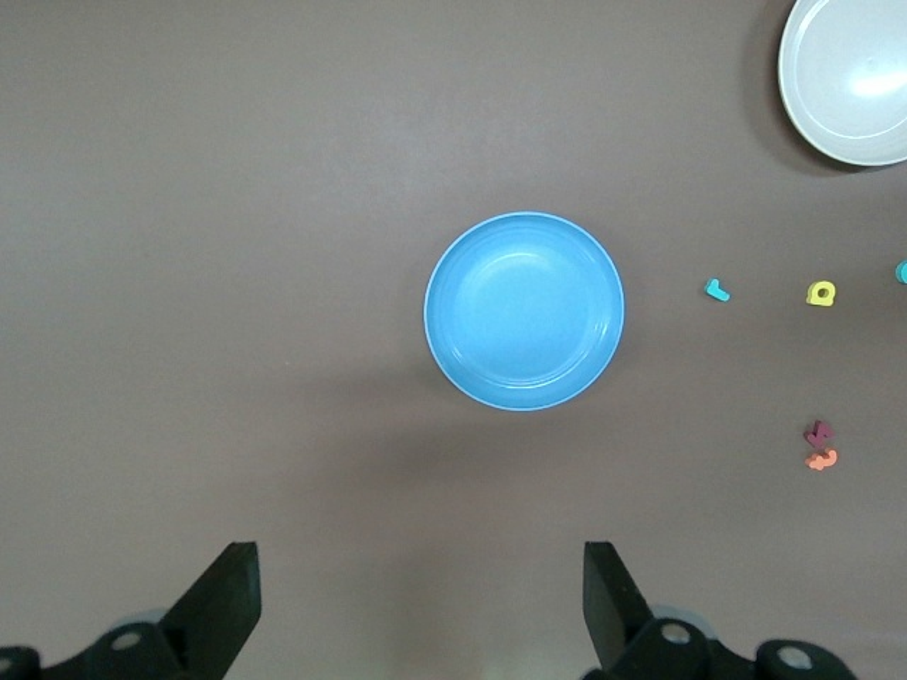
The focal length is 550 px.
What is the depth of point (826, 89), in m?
0.52
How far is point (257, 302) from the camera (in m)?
0.56
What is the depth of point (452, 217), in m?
0.55
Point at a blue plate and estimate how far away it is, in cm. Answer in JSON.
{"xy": [523, 312], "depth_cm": 55.7}
